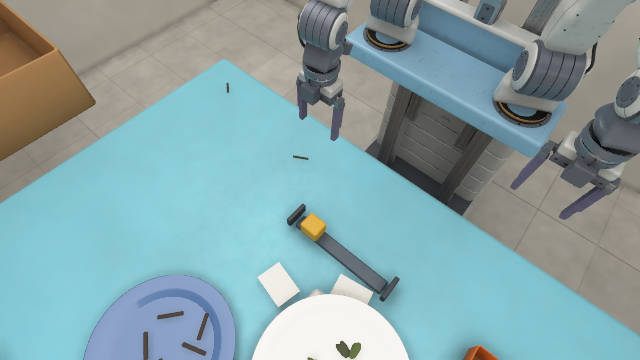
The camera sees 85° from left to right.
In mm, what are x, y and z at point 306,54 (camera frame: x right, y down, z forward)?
(-23, -217, 606)

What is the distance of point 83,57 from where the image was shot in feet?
6.953

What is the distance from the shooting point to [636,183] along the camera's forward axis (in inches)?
71.99

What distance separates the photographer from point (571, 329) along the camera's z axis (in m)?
0.777

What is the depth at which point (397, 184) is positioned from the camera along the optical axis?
960mm

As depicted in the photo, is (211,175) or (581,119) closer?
(211,175)

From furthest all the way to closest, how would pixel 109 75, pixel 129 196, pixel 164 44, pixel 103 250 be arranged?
pixel 164 44 → pixel 109 75 → pixel 129 196 → pixel 103 250

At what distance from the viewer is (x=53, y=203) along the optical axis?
2.930ft

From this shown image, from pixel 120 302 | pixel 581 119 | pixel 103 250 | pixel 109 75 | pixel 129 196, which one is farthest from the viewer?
pixel 109 75

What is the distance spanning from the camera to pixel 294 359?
69.7 cm

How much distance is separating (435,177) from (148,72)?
1.843m

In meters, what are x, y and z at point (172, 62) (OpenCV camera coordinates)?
(-0.952, -0.759, 2.259)

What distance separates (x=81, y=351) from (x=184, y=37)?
2181 mm

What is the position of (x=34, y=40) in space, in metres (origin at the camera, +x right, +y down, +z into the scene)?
(-0.846, -0.413, 1.036)

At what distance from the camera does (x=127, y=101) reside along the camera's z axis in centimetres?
206.9

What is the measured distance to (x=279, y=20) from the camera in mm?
2532

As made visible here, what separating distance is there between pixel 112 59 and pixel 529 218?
2624 mm

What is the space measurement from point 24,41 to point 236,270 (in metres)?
1.126

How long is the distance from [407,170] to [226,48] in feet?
4.986

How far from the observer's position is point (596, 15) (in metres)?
0.583

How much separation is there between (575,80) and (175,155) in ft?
3.136

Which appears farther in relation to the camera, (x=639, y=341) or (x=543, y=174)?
(x=543, y=174)

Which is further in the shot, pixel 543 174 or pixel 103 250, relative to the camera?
pixel 543 174
